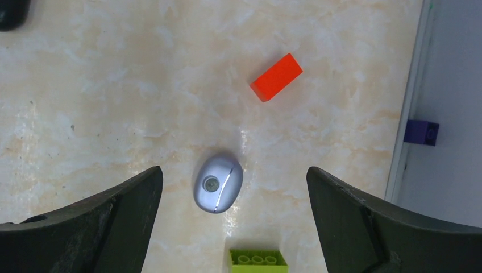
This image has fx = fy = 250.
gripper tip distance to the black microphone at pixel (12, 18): 25.0cm
